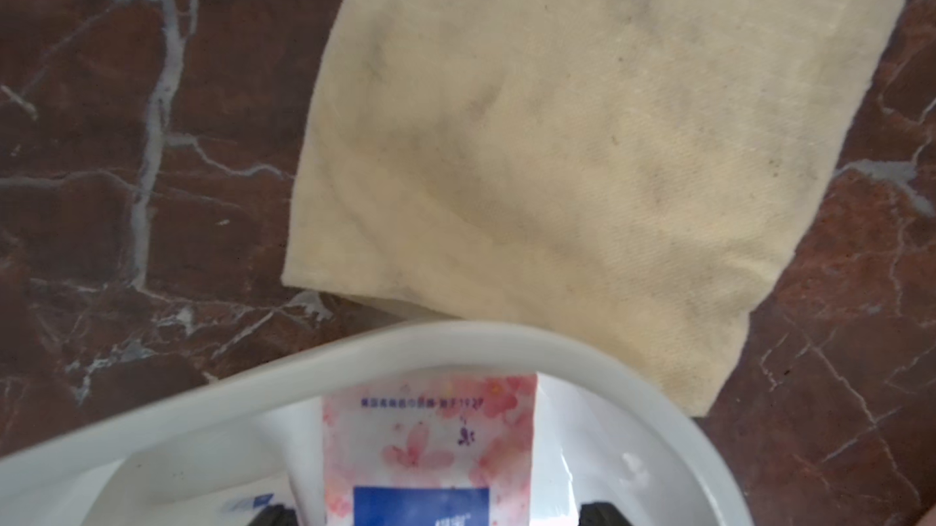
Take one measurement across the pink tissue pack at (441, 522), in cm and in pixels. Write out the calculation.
Real size ≈ 4.9 cm
Edge pixels: (326, 522), (529, 522)
Apparent size = 529 − 326 = 203 px
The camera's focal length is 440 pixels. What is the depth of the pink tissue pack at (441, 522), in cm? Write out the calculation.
Depth = focal length × real size ÷ apparent size = 440 × 4.9 ÷ 203 = 10.6 cm
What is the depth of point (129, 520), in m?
0.123
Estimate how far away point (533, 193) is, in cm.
12.2
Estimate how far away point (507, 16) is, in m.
0.117
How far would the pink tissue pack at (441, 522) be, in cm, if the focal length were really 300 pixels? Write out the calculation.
Depth = focal length × real size ÷ apparent size = 300 × 4.9 ÷ 203 = 7.2 cm
